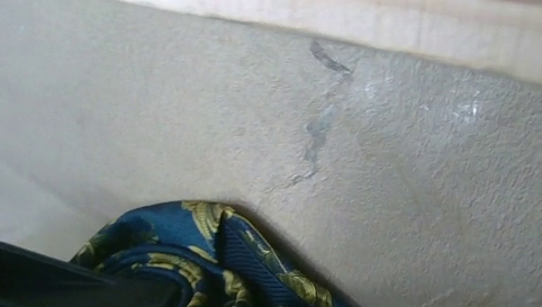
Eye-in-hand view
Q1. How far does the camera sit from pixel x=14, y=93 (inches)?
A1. 9.7 in

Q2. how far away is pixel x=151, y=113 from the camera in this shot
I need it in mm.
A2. 172 mm

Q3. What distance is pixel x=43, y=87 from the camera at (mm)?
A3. 222 mm

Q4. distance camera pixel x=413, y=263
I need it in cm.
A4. 12.0 cm

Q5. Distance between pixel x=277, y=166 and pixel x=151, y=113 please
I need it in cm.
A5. 5.6 cm

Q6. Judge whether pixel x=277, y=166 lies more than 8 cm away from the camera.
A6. yes

